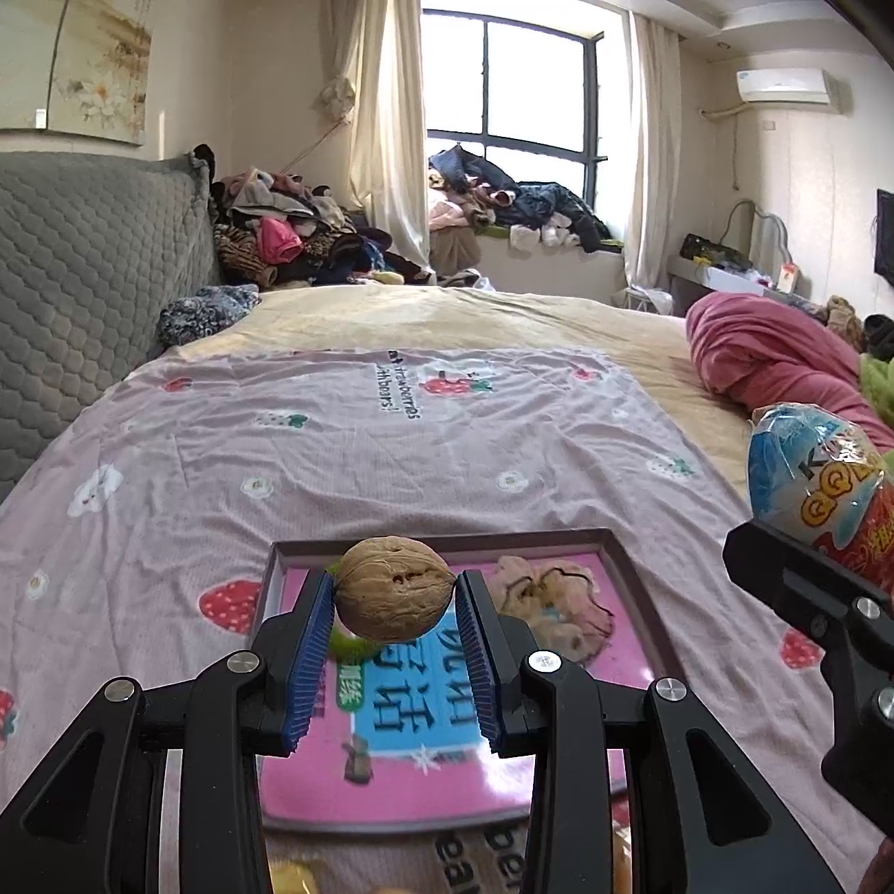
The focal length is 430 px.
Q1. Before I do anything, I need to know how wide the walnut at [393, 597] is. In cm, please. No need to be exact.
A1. About 3 cm.

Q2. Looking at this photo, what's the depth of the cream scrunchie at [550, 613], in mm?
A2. It's 276 mm away.

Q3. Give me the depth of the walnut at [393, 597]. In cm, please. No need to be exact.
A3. I'd estimate 11 cm.

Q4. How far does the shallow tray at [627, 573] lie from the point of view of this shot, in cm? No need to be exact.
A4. 33 cm from the camera.

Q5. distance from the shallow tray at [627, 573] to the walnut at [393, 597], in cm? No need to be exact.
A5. ~30 cm

